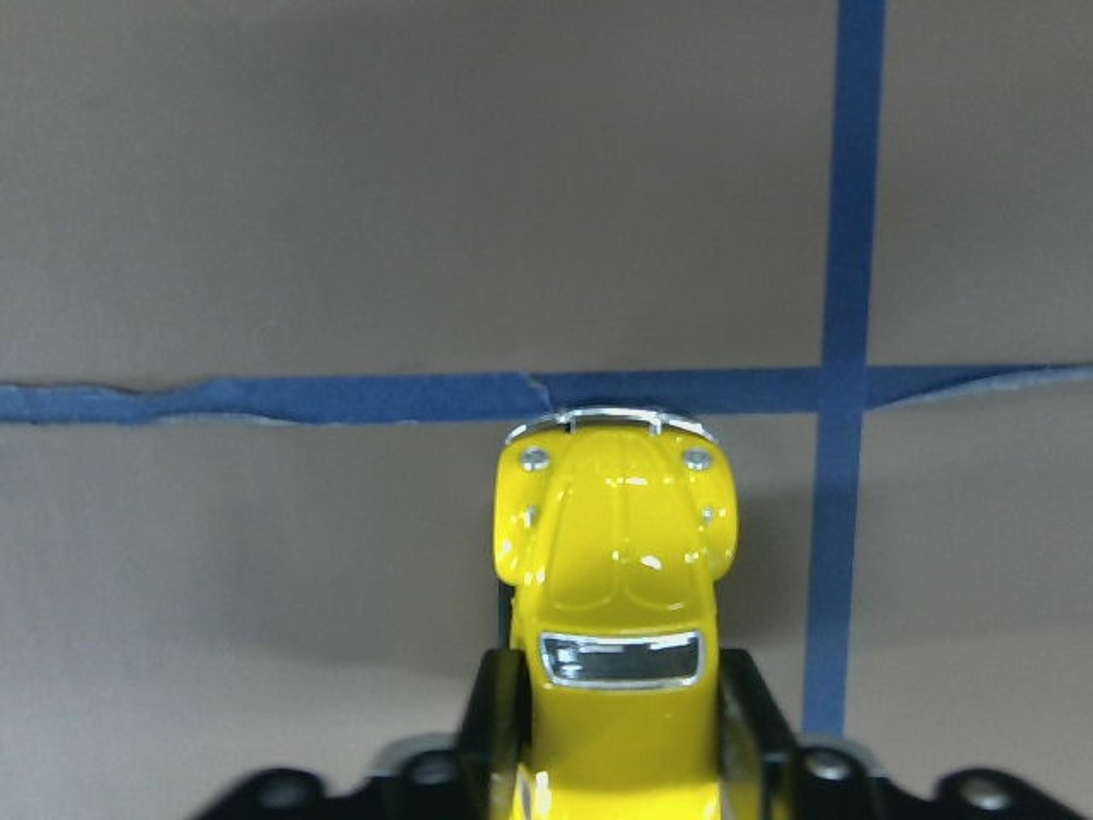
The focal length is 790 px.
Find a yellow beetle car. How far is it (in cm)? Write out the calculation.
Location: (617, 496)
Edges: (513, 614), (714, 614)
Size in pixels = 714 - 513 = 201 px
Actual size ≈ 3.6 cm
Depth = focal length × actual size / size in pixels = 790 × 3.6 / 201 = 14.1 cm
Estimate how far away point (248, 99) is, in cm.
15.4
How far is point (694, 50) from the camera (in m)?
0.158
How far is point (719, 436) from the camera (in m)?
0.171
